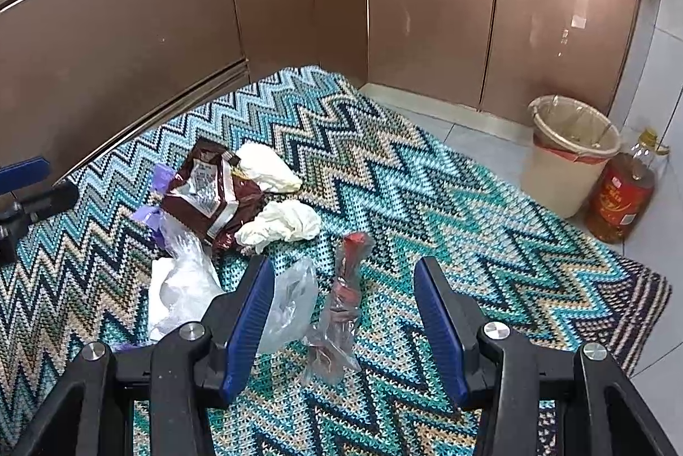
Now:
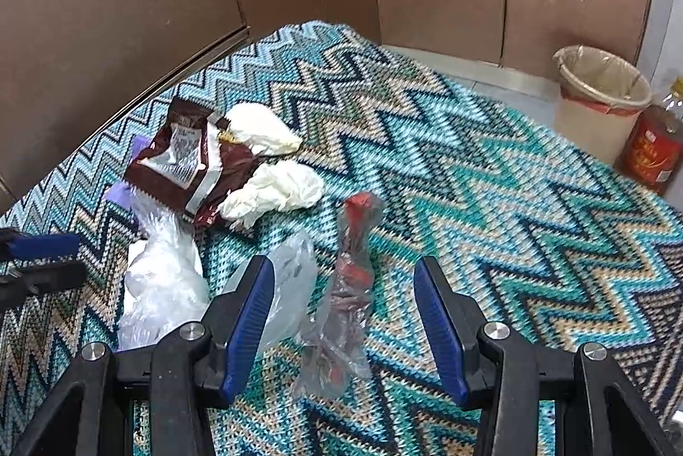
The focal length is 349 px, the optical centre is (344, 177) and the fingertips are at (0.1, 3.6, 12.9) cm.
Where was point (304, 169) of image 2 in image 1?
[305, 207]
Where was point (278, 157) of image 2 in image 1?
[281, 195]
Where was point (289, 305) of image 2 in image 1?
[298, 316]
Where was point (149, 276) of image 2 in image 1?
[184, 289]
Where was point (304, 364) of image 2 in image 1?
[308, 362]
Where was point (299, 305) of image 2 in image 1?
[305, 317]
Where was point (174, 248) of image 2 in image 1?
[201, 266]
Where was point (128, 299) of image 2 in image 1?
[157, 307]
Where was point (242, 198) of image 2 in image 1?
[256, 229]
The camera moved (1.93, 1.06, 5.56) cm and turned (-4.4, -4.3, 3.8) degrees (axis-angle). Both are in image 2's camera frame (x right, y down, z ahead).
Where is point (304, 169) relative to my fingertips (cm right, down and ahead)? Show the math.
In image 1: (305, 207)
Lens distortion: small
With the camera's turn undone = (305, 207) rotated by (4.4, 4.3, -3.8) degrees = (333, 182)
Parallax in x = 333 - 304 = 29 px
Pixels from centre = 333 - 344 = -11 px
Depth = (focal length * move right - pixels from centre * move ahead) / parallax = (349 * 1.93 - (-11) * 5.56) / 29 = (673.57 - (-61.16)) / 29 = 734.73 / 29 = 25.3 cm
Right of the camera = (x - centre x) * depth / focal length = (304 - 344) * 25.3 / 349 = -2.9 cm
Down from the camera = (y - centre y) * depth / focal length = (169 - 177) * 25.3 / 349 = -0.6 cm
From the fingertips = (right, down, depth) - fingertips = (-2.9, -0.6, 25.3) - (0.1, 3.6, 12.9) = (-3.0, -4.2, 12.4) cm
Is that point where the fingertips would close? no
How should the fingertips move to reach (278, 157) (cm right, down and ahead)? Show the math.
In image 1: (281, 195)
Lens distortion: small
With the camera's turn undone = (281, 195) rotated by (4.4, 4.3, -3.8) degrees = (308, 171)
Parallax in x = 308 - 278 = 30 px
Pixels from centre = 308 - 344 = -36 px
Depth = (focal length * move right - pixels from centre * move ahead) / parallax = (349 * 1.93 - (-36) * 5.56) / 30 = (673.57 - (-200.16)) / 30 = 873.73 / 30 = 29.1 cm
Right of the camera = (x - centre x) * depth / focal length = (278 - 344) * 29.1 / 349 = -5.5 cm
Down from the camera = (y - centre y) * depth / focal length = (157 - 177) * 29.1 / 349 = -1.7 cm
From the fingertips = (right, down, depth) - fingertips = (-5.5, -1.7, 29.1) - (0.1, 3.6, 12.9) = (-5.6, -5.3, 16.2) cm
Is that point where the fingertips would close? no
